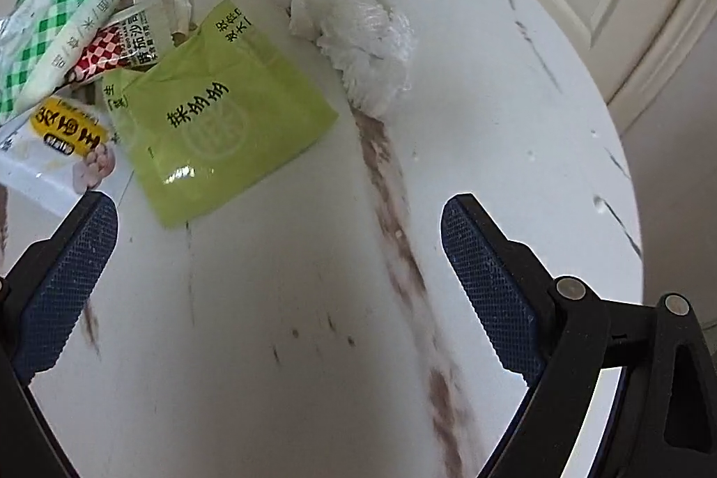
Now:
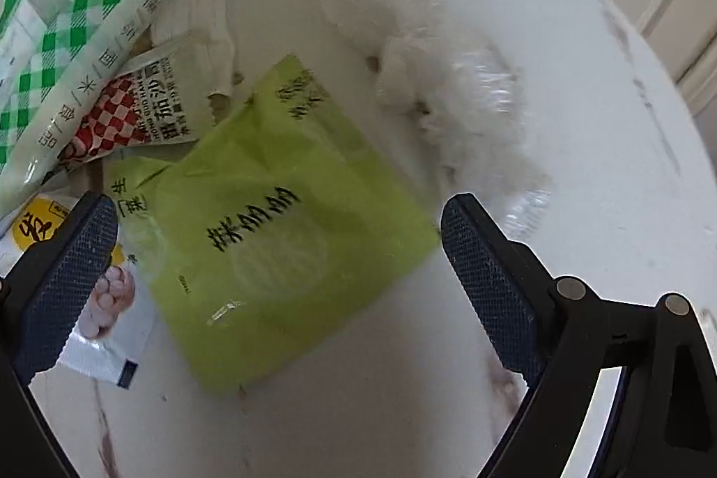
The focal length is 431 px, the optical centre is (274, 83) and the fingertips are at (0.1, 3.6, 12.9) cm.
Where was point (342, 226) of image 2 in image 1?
[260, 108]
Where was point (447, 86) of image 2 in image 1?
[334, 14]
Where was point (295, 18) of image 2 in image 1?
out of view
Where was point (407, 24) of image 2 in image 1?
out of view
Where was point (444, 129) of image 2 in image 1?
[332, 45]
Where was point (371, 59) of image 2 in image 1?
[288, 9]
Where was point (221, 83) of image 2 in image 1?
[181, 27]
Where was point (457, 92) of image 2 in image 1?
[341, 17]
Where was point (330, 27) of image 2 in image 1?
out of view
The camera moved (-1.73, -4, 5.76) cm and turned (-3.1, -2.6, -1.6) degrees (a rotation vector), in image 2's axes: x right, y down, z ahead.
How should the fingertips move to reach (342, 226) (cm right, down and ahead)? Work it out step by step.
Match in image 1: (260, 108)
Lens distortion: small
Corrected for the turn = (260, 108) rotated by (3.1, 2.6, 1.6) degrees = (279, 85)
Shift in y = 85 - 226 = -141 px
Pixels from centre = 85 - 83 = 2 px
Depth = (focal length * move down - pixels from centre * move ahead) / shift = (431 * (-4) - 2 * 5.76) / (-141) = (-1724 - 11.52) / (-141) = -1735.52 / (-141) = 12.3 cm
Right of the camera ≈ 2.0 cm
Down from the camera ≈ 4.3 cm
From the fingertips = (right, down, depth) - fingertips = (2.0, 4.3, 12.3) - (0.1, 3.6, 12.9) = (1.9, 0.7, -0.6) cm
Is that point where the fingertips would close? yes
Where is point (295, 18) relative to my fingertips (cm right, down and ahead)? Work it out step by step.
Match in image 1: out of view, so can't triangulate
Depth ≈ 17.5 cm
Right of the camera = (x - centre x) * depth / focal length = (295 - 274) * 17.5 / 431 = 0.9 cm
Down from the camera = (y - centre y) * depth / focal length = (18 - 83) * 17.5 / 431 = -2.6 cm
From the fingertips = (right, down, depth) - fingertips = (0.9, -2.6, 17.5) - (0.1, 3.6, 12.9) = (0.8, -6.2, 4.6) cm
Is that point where the fingertips would close? no
